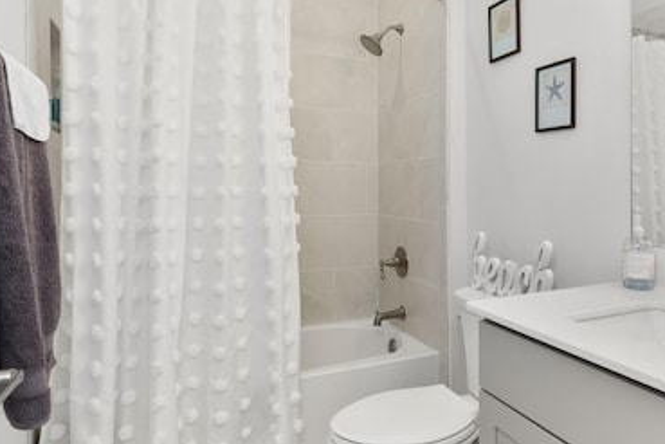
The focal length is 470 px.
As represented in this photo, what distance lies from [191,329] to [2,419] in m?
0.51

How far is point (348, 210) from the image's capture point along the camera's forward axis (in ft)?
8.75

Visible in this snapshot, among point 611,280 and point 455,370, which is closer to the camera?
point 611,280

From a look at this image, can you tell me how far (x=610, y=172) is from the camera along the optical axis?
1.27m

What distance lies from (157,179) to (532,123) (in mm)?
1272

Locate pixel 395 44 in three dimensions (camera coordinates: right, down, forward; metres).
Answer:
(0.35, -0.94, 2.44)

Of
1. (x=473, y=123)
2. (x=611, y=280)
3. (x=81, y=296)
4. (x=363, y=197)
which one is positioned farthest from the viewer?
(x=363, y=197)

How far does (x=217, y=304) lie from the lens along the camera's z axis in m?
1.75

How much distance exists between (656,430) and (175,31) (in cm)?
173

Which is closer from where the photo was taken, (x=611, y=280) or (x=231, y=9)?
(x=611, y=280)

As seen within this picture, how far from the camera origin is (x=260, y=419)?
1.86m

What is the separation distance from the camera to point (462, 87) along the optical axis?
1.95m

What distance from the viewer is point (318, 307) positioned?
265cm

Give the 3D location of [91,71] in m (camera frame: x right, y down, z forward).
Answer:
(-0.73, -0.48, 1.60)

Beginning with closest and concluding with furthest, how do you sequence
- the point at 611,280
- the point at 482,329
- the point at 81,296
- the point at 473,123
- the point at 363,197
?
the point at 482,329
the point at 611,280
the point at 81,296
the point at 473,123
the point at 363,197

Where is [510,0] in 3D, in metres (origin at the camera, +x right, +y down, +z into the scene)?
(0.66, -0.81, 1.61)

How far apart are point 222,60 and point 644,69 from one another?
4.50 ft

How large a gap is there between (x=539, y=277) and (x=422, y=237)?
2.61 ft

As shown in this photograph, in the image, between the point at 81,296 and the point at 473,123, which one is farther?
the point at 473,123

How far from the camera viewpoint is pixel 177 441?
1.71 m

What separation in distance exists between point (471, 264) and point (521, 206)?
383mm

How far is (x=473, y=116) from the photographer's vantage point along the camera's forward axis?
1909mm

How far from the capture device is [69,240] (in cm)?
160
